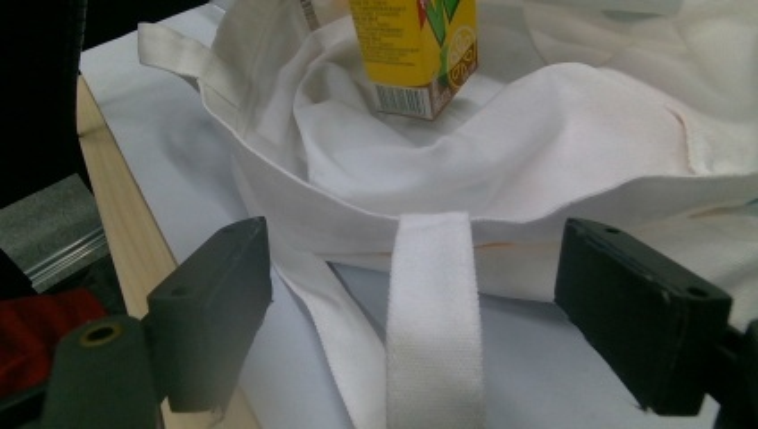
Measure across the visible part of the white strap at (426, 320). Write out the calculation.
Actual span: about 1.7 cm
Opposite edges: (388, 320), (480, 320)
Span in the image = 480 - 388 = 92 px
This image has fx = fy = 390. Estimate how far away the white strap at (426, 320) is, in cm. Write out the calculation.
Distance from the camera = focal length * actual span / span in the image = 390 * 1.7 / 92 = 7.2 cm
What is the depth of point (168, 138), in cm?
30.4
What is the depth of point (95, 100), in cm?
37.3
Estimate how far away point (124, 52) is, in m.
0.438
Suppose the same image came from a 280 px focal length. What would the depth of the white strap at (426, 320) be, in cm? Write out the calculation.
Distance from the camera = focal length * actual span / span in the image = 280 * 1.7 / 92 = 5.2 cm
